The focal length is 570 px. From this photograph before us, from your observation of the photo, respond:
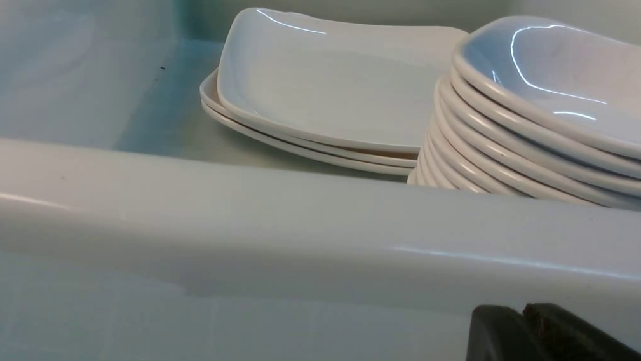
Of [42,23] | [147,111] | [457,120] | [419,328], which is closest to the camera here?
[419,328]

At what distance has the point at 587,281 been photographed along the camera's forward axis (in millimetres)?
129

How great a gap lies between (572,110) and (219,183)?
18.7 centimetres

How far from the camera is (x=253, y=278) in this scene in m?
0.132

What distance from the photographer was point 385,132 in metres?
0.444

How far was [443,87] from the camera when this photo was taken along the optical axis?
0.227 meters

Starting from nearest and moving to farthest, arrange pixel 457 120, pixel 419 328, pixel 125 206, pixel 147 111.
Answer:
pixel 125 206, pixel 419 328, pixel 457 120, pixel 147 111

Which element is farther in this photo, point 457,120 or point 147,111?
point 147,111

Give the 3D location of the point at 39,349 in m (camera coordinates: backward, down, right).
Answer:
(-0.204, 0.061, -0.102)

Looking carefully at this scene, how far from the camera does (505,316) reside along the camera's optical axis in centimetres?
10.8

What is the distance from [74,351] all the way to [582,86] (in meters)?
0.247

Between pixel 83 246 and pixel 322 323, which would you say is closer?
pixel 83 246

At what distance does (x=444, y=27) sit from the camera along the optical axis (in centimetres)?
60.1

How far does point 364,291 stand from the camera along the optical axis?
0.431 ft

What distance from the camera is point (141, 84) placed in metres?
0.475

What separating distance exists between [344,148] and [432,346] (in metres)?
0.225

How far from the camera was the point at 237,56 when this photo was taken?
1.644ft

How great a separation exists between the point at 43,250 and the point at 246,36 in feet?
1.401

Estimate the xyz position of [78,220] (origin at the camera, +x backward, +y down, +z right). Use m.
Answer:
(-0.128, 0.009, -0.055)

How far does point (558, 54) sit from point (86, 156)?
224mm

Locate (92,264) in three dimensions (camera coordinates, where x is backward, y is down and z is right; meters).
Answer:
(-0.134, 0.020, -0.054)

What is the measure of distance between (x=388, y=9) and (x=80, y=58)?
0.336 meters
